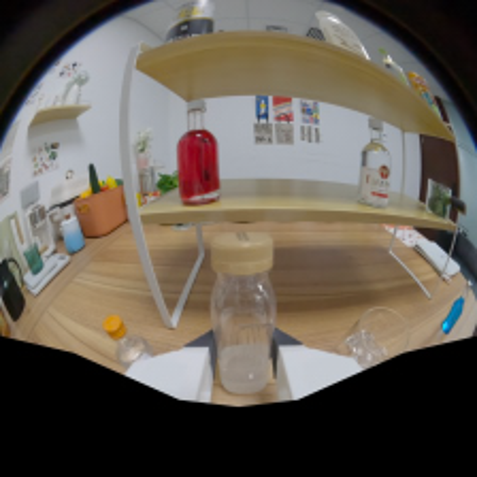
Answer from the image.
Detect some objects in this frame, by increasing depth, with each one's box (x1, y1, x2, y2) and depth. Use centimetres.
small bottle with orange cap: [102, 315, 153, 371]; 11.6 cm
clear glass liquor bottle: [358, 117, 392, 209]; 13.4 cm
red liquid bottle: [177, 100, 219, 204]; 14.1 cm
orange basket: [75, 185, 128, 236]; 50.2 cm

